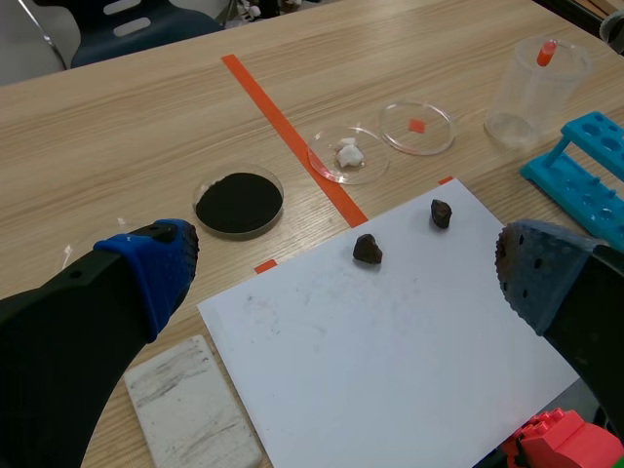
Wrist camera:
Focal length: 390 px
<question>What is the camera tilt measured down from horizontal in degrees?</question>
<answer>approx. 55 degrees</answer>
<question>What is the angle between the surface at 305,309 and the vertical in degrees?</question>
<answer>approx. 89 degrees</answer>
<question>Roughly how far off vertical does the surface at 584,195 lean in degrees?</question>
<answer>approx. 87 degrees</answer>
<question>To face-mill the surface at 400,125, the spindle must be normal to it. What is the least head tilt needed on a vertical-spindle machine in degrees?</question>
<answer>approx. 0 degrees</answer>
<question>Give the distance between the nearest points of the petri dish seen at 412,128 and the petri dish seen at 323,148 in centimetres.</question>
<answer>approx. 0.9 centimetres</answer>
